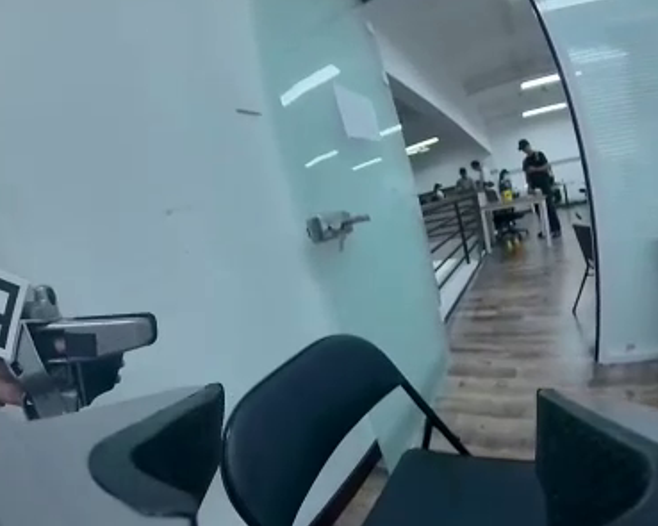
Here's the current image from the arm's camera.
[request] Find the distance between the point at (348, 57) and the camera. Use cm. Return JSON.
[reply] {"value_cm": 111.5}
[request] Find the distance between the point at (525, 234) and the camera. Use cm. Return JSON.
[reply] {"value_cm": 398.7}
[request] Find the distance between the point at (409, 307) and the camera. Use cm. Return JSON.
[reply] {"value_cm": 118.5}
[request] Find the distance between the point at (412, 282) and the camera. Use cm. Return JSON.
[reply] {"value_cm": 124.6}
